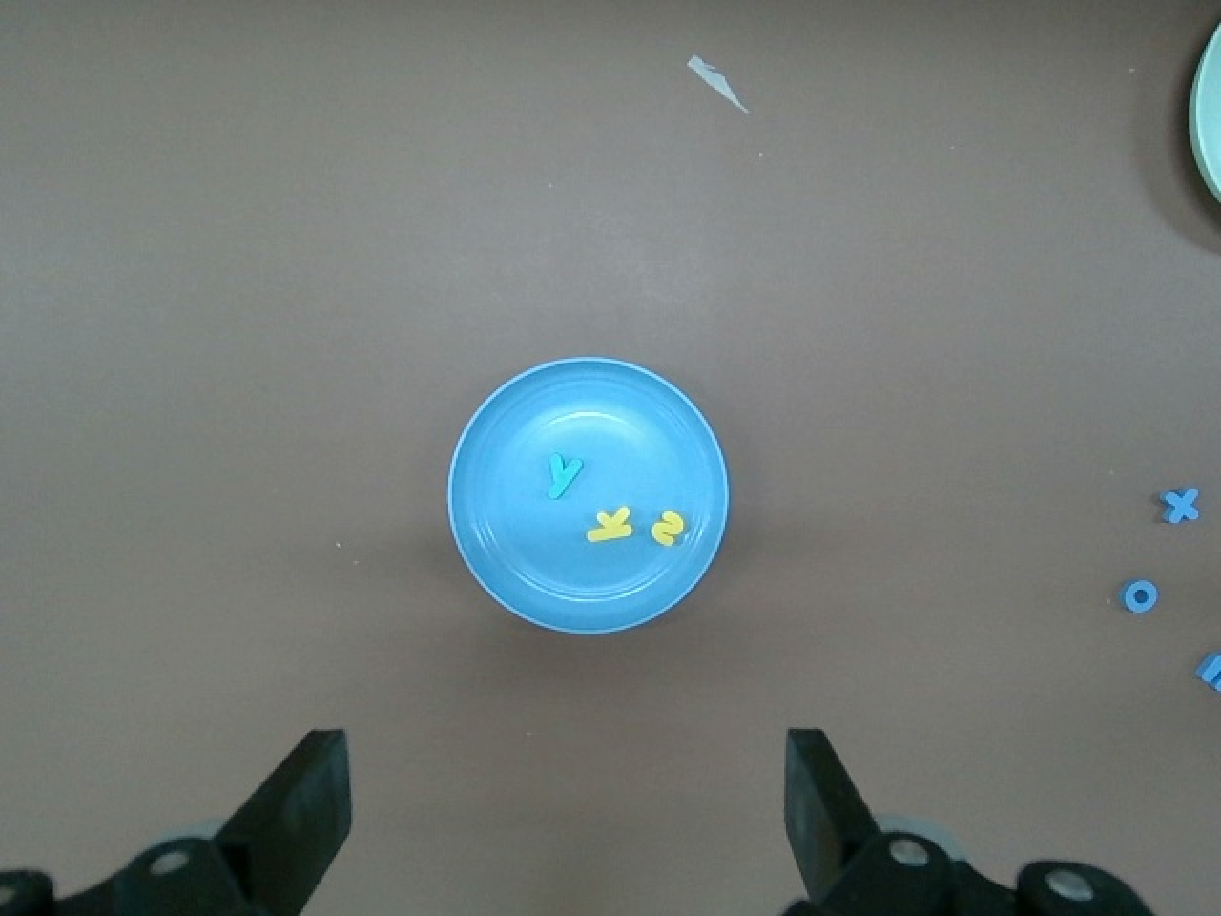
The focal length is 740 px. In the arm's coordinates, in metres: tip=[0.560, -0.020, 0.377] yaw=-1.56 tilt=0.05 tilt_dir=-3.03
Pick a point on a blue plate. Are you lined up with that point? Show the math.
Blue plate: pixel (586, 472)
Where the gripper would land: (600, 480)
Error right in the picture ~ -0.010 m
Error up in the picture ~ 0.006 m
Picture right, in the arm's axes = (cos(yaw), sin(yaw)) = (cos(-1.56), sin(-1.56)) = (0.011, -1.000)
Picture up, in the arm's axes = (-sin(yaw), cos(yaw)) = (1.000, 0.011)
Move = error right * picture right + error up * picture up = -0.010 * (0.011, -1.000) + 0.006 * (1.000, 0.011) = (0.006, 0.010) m
Target = tip + move = (0.560, -0.020) + (0.006, 0.010) = (0.566, -0.010) m
Distance to move = sqrt(0.006**2 + 0.010**2) = 0.012 m
Lined up (within 0.02 m)? 0.012 < 0.02, so yes
